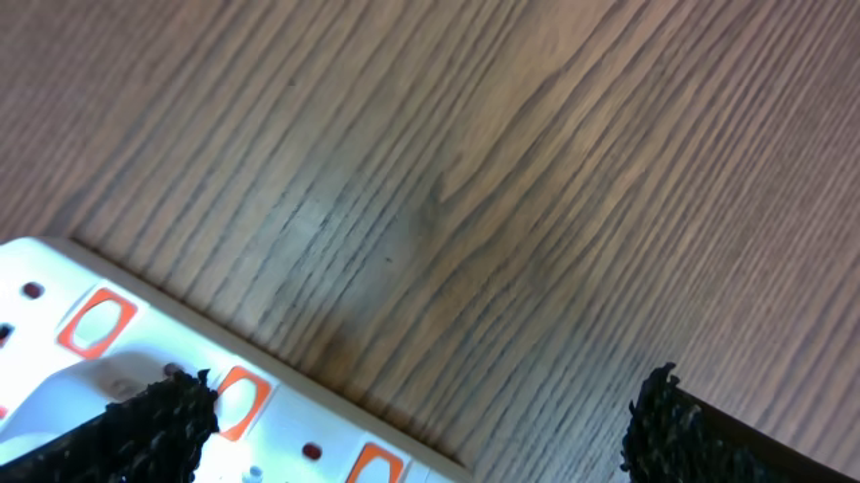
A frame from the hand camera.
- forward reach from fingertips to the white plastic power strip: 0.05 meters.
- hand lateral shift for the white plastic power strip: Left by 0.11 meters.
